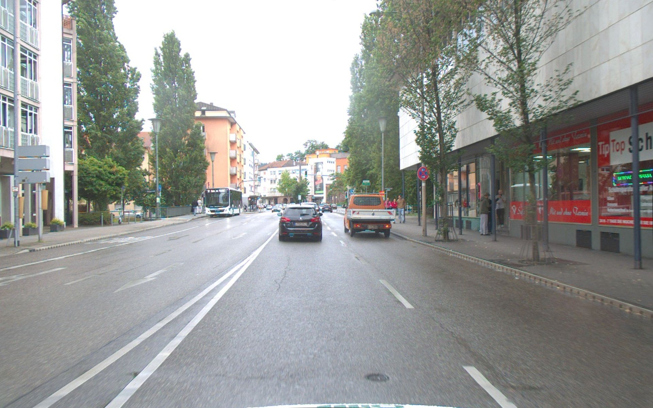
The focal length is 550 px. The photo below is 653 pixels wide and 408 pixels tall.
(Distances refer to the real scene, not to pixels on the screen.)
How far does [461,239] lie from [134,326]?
652 inches

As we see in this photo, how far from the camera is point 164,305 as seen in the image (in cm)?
865

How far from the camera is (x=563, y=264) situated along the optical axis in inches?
500

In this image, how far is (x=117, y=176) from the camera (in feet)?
131

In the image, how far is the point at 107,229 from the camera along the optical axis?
36.9 metres

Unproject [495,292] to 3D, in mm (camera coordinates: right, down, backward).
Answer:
(2885, 1550, -9719)

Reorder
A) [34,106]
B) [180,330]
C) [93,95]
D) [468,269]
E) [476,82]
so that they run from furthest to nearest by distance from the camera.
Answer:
1. [93,95]
2. [34,106]
3. [476,82]
4. [468,269]
5. [180,330]

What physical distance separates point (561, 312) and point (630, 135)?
8.50 meters

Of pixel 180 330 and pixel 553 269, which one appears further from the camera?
pixel 553 269

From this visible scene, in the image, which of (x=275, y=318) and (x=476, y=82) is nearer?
(x=275, y=318)

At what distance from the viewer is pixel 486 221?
23.8 m

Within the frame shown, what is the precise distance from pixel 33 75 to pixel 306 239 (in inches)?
706

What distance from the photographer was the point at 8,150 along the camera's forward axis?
26.9m

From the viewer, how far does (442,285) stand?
35.3 feet

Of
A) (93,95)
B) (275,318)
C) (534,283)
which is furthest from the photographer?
(93,95)

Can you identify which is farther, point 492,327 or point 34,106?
point 34,106

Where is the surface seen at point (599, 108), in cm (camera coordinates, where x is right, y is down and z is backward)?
(705, -231, -1448)

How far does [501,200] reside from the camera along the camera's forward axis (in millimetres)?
24836

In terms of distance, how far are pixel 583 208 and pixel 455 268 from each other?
244 inches

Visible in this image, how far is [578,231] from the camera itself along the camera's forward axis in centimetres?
1737

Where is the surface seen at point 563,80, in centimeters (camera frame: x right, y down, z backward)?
(573, -283, -1358)

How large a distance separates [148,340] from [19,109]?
26.2 m

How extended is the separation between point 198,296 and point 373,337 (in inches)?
152
